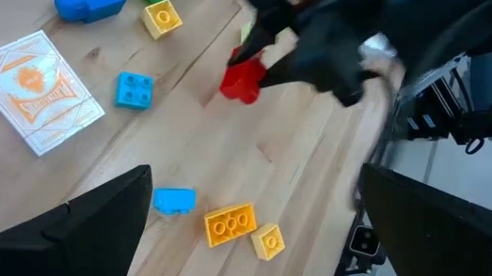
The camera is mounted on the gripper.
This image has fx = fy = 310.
Give me the width of the orange picture card at (x=25, y=78), please.

Somewhere near 3.5 inches.

Need depth of the orange picture card at (x=25, y=78) from the camera.

Close to 10.0 inches.

